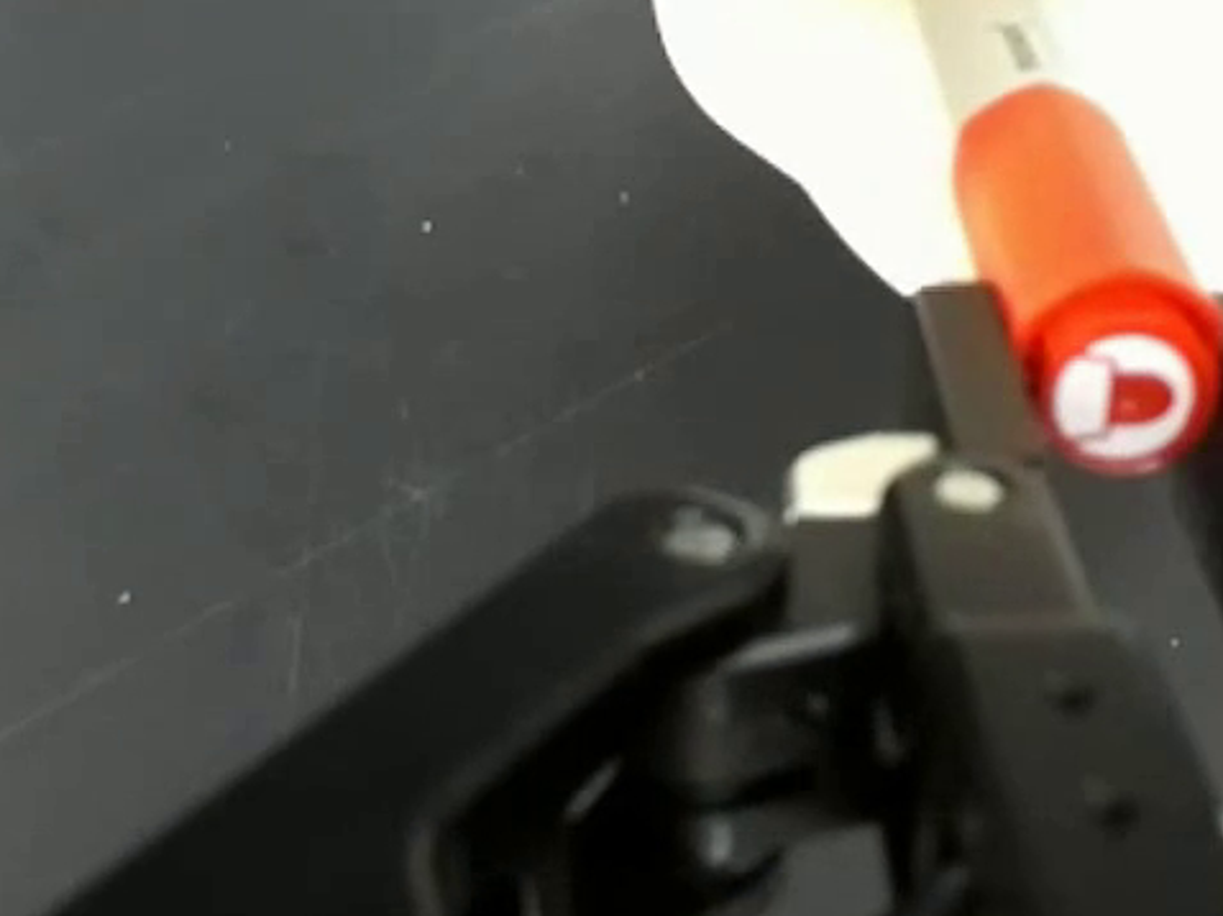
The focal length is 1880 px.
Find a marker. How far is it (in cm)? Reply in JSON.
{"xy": [1116, 321], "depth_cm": 15.0}
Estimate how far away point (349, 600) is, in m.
0.267
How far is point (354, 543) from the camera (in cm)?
26.7
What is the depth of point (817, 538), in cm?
13.2
